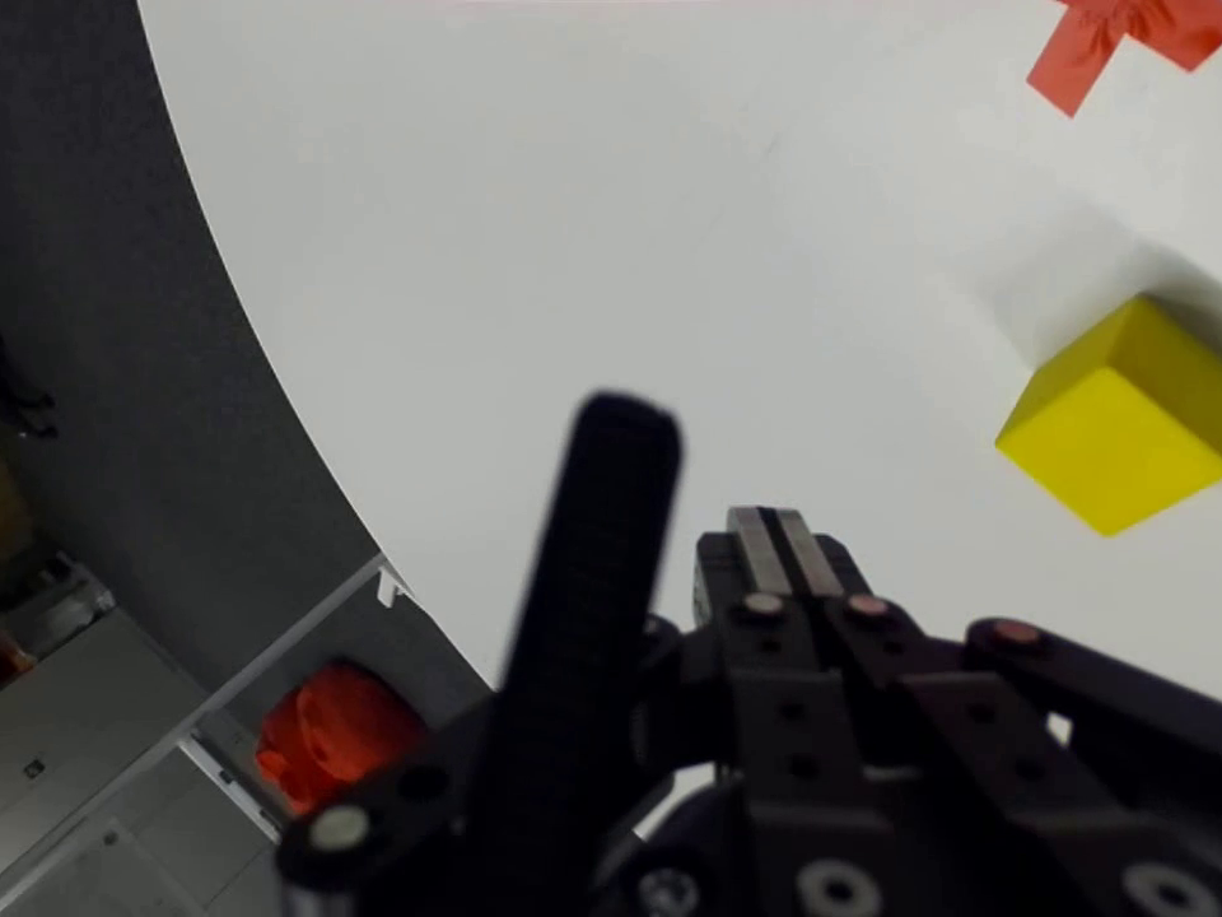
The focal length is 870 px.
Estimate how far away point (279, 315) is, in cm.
65.1
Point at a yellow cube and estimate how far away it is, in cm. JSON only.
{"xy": [1124, 420], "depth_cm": 26.7}
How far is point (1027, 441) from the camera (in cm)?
29.1
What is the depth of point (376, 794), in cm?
9.1
